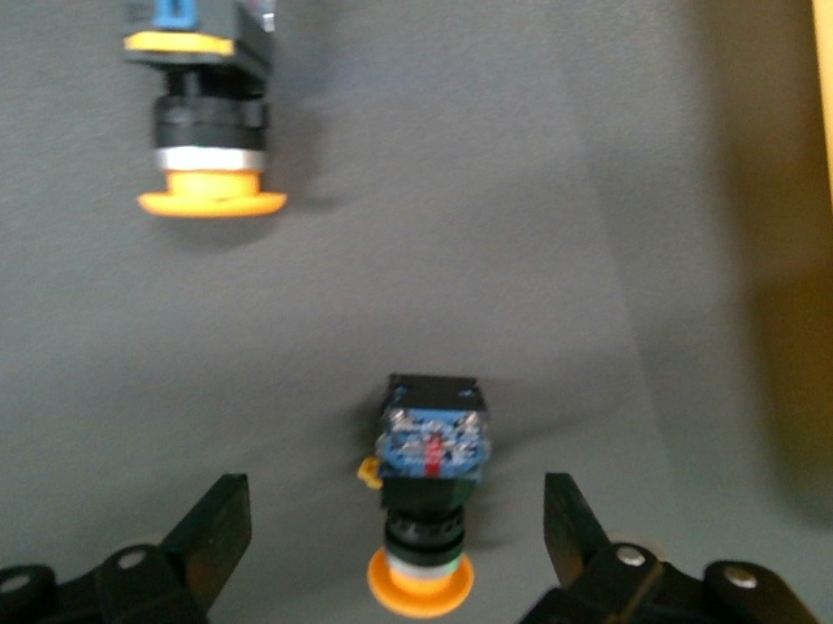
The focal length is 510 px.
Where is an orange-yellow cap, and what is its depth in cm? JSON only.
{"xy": [409, 597], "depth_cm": 17.7}
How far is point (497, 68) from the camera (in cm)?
15.8
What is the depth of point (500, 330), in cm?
18.3
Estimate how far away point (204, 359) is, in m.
0.180
